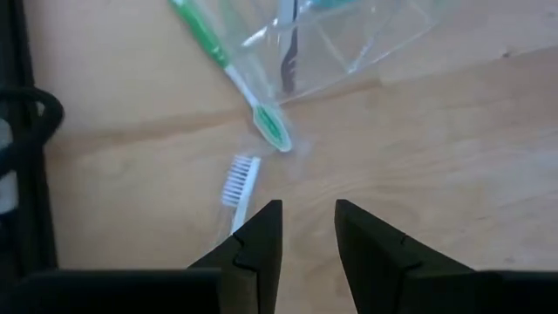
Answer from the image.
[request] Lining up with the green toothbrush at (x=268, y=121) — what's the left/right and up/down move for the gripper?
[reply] 1.9 centimetres left and 1.8 centimetres up.
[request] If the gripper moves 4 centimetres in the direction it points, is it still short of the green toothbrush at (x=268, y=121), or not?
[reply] Yes.
